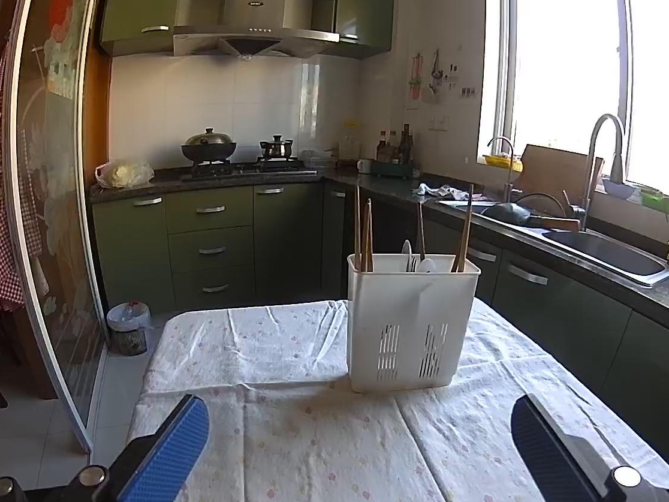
Input: Would the wok be cut away before the middle if you cropped the photo bit by bit from its right side?
Output: No.
Input: Suppose the picture is rotated 270 degrees clockwise. Is the wok then in the top or bottom half?
Output: Bottom.
